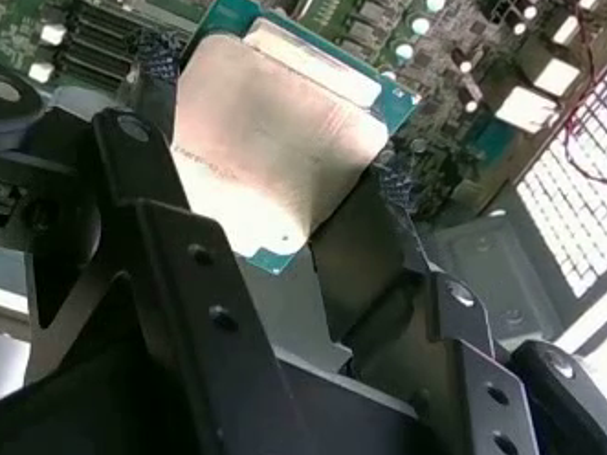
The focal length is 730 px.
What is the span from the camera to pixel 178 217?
0.089 m

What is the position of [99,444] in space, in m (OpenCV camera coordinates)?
(-0.018, 0.020, 0.065)

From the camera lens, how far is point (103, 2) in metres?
0.316

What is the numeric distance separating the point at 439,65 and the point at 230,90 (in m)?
0.231

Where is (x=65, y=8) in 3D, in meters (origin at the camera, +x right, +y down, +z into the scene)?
(-0.104, -0.096, 0.303)

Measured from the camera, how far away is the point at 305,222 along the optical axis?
154 mm

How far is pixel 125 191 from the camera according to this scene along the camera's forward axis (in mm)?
92

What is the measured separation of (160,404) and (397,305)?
0.203 feet

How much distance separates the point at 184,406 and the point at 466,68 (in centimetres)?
30.4

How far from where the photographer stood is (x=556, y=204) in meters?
0.327

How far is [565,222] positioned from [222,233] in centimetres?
25.6

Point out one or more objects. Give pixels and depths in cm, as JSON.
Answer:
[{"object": "cpu", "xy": [281, 138], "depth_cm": 14.6}]

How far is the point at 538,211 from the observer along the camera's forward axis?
0.336 metres

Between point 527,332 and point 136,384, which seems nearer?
point 136,384

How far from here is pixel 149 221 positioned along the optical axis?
8.5cm

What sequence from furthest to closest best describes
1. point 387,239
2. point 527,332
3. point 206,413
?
point 527,332 → point 387,239 → point 206,413

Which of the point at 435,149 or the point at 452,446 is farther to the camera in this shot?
the point at 435,149

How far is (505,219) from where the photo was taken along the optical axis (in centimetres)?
34.7
